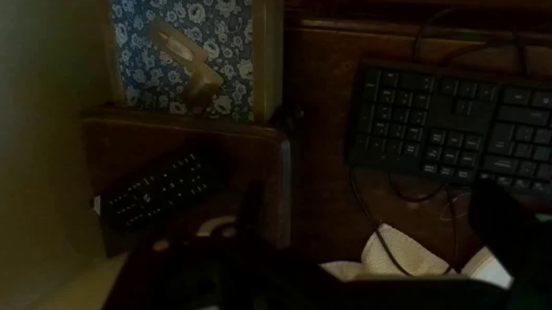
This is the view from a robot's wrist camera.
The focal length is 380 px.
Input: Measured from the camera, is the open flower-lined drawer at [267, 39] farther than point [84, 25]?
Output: no
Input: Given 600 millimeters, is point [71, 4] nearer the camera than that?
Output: yes
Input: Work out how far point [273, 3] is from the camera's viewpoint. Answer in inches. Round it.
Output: 15 inches
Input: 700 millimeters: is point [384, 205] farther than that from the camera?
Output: no
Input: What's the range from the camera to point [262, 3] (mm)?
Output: 357 millimeters
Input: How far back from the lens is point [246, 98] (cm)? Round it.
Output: 46 centimeters
